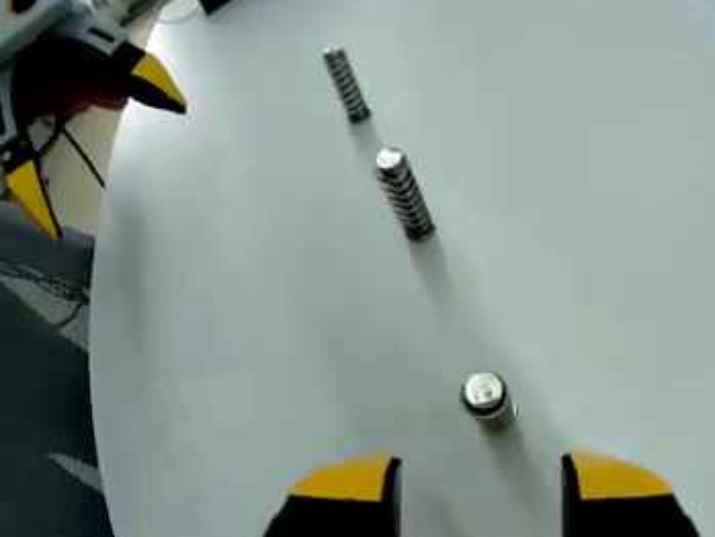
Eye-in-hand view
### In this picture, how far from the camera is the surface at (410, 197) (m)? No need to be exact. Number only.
0.19

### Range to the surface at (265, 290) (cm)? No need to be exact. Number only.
25

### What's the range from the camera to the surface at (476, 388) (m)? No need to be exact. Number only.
0.12

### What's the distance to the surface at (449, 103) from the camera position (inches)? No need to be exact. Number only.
10

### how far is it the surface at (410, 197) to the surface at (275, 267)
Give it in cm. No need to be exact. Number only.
10

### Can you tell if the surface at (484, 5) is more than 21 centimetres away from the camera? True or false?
True.

